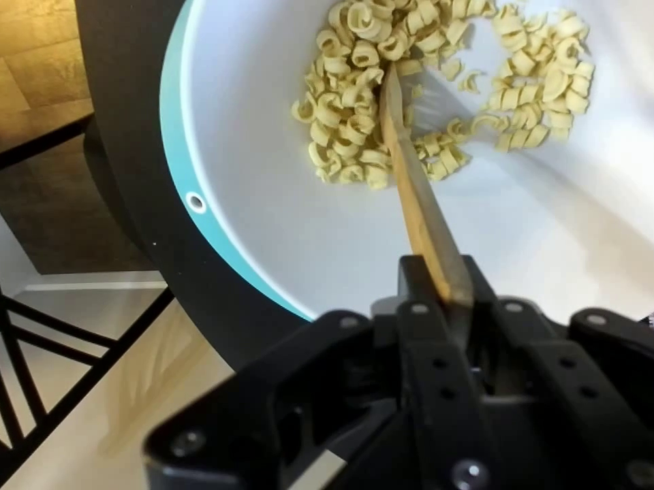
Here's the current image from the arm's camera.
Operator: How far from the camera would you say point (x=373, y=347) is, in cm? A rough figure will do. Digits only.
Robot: 12
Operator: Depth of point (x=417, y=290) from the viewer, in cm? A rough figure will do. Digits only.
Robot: 14
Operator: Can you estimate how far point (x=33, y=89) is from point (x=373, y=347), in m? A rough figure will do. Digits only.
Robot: 1.73
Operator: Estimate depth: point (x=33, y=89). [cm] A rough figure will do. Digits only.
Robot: 153
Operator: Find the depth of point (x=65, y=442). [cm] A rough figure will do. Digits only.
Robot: 116
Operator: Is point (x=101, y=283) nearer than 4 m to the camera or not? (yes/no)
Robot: yes
